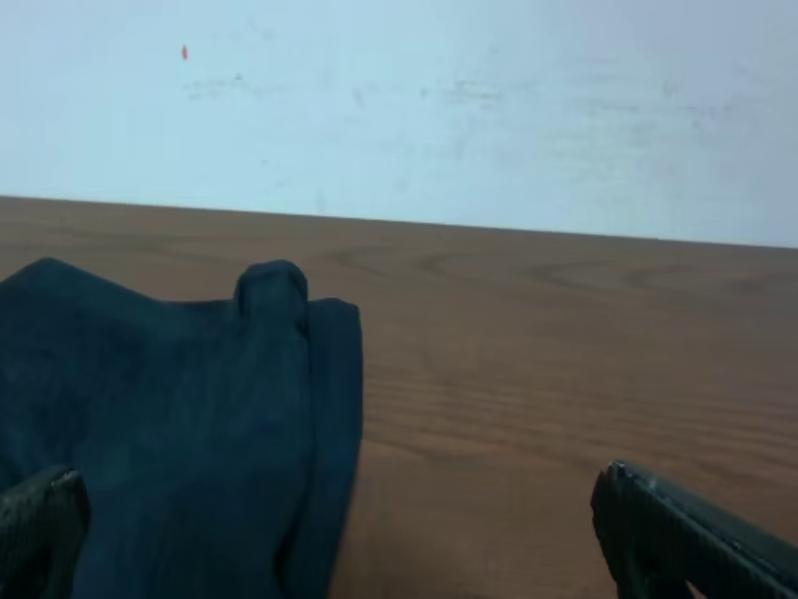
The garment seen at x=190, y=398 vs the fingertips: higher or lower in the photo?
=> The garment seen at x=190, y=398 is higher in the photo.
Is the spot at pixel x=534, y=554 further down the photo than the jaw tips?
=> Yes.
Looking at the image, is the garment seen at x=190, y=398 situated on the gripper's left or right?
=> Left, judging by the image.
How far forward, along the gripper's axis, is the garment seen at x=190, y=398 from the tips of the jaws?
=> Approx. 0.185 metres.
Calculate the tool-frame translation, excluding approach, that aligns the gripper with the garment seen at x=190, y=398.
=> Shift 0.087 metres to the left and 0.116 metres down.
